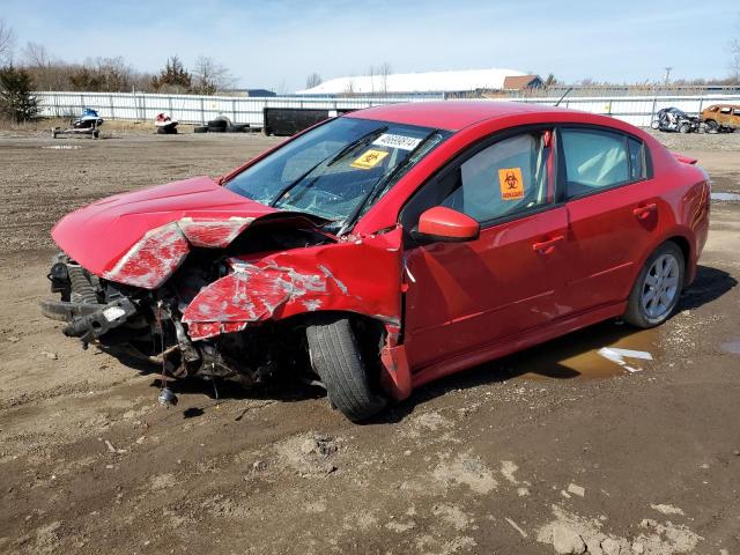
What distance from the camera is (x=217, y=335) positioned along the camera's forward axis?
3.17 metres

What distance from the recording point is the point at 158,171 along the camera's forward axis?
1504 cm

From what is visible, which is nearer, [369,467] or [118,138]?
[369,467]

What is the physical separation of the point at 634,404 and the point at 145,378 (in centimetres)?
294

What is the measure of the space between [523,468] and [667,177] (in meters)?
2.72

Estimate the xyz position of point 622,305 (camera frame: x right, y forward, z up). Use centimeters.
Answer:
(182, 469, -20)

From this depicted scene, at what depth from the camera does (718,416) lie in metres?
3.71

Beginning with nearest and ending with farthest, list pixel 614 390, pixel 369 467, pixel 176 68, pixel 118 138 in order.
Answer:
pixel 369 467 < pixel 614 390 < pixel 118 138 < pixel 176 68

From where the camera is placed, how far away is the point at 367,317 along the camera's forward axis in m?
3.37

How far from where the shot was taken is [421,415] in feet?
11.9

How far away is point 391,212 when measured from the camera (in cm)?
336

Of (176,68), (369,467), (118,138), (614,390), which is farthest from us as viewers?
(176,68)

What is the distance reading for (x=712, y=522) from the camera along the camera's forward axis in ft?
9.11

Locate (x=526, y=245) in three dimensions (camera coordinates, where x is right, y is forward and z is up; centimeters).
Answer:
(92, 382, 19)

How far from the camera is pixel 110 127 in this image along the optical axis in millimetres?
36781

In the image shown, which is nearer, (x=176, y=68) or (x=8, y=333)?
(x=8, y=333)

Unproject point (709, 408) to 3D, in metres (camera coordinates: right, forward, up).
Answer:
(1.98, 3.80, -0.77)

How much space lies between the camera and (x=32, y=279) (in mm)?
6035

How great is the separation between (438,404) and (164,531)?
5.51ft

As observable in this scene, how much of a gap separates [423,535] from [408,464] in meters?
0.53

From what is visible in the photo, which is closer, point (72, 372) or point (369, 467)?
point (369, 467)

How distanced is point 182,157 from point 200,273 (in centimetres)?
1710

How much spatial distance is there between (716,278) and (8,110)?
3898 centimetres
